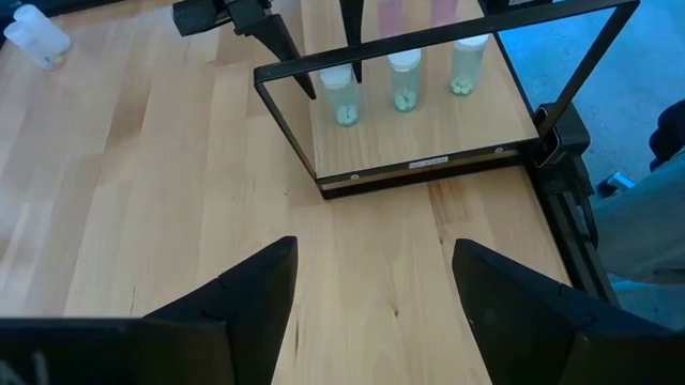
Is the translucent-capped bottle at (469, 47) on the left or right of the gripper as seen in the photo? Return JSON.
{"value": "right"}
Tell me how far into the scene the translucent-capped bottle at (469, 47) sits, measured from the camera. Give it in cm. Round it. Return JSON.
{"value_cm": 27}
In camera terms, does the TCP go up or down to point at the translucent-capped bottle at (469, 47)? Return JSON.
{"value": "up"}
